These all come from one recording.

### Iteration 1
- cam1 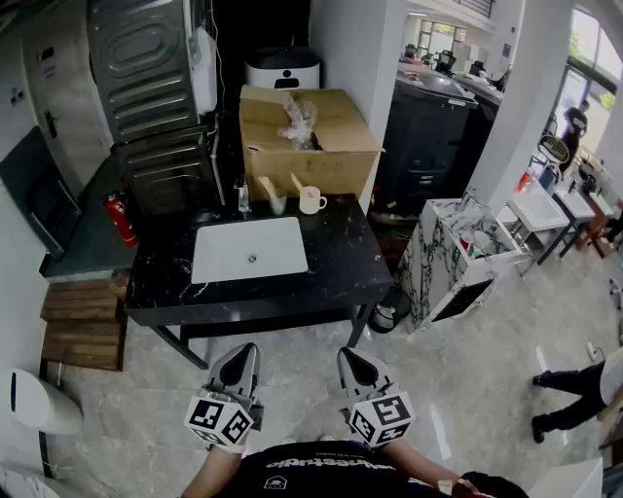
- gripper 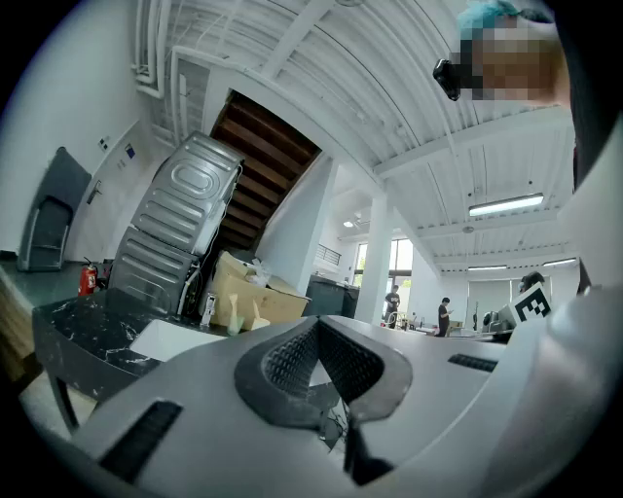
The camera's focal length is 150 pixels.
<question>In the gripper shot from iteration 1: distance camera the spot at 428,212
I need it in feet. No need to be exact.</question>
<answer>8ft</answer>

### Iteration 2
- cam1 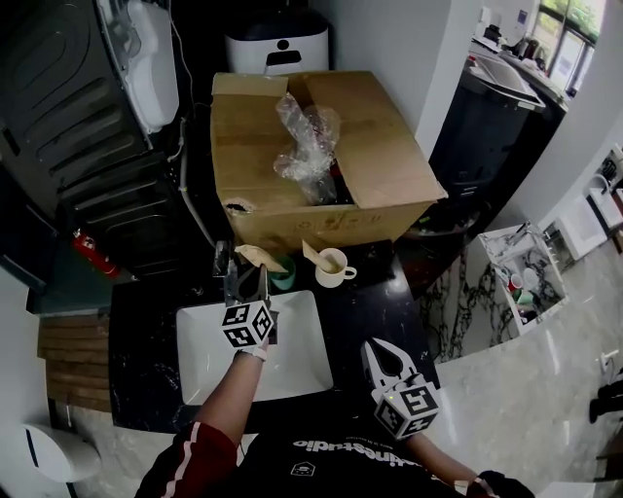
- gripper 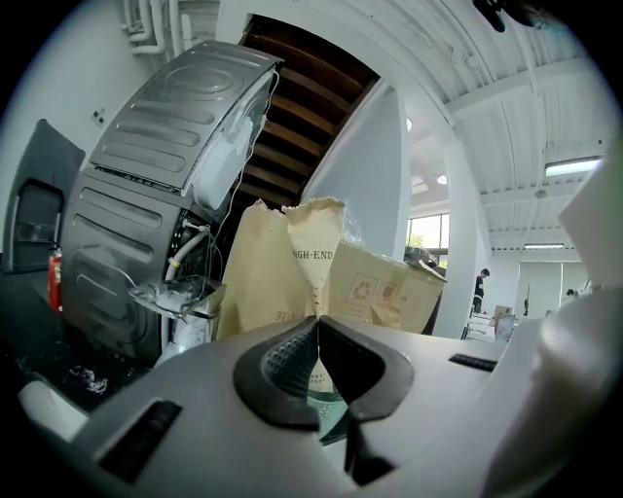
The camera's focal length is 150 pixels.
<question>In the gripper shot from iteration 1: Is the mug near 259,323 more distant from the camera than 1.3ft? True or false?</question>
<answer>True</answer>
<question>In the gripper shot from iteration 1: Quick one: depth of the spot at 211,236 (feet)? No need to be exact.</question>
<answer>3ft</answer>
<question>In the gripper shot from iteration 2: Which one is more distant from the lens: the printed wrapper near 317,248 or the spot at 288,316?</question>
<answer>The spot at 288,316</answer>
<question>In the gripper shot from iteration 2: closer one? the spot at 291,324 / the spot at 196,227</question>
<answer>The spot at 291,324</answer>
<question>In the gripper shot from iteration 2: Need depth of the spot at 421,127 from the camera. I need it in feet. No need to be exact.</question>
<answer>4ft</answer>
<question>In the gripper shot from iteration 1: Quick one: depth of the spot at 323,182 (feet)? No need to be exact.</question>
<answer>5ft</answer>
